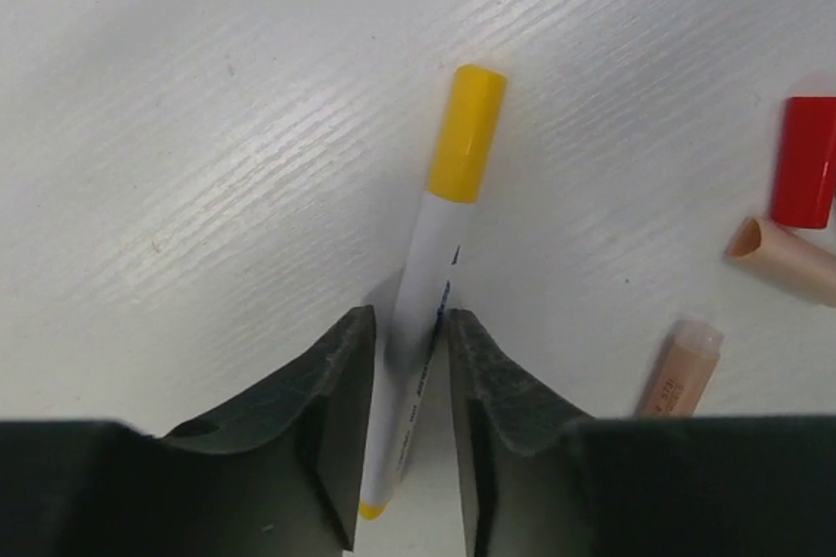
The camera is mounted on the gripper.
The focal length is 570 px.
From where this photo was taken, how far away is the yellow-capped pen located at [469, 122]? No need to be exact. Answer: The depth is 13 cm.
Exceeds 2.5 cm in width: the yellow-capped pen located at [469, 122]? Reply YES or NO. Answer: NO
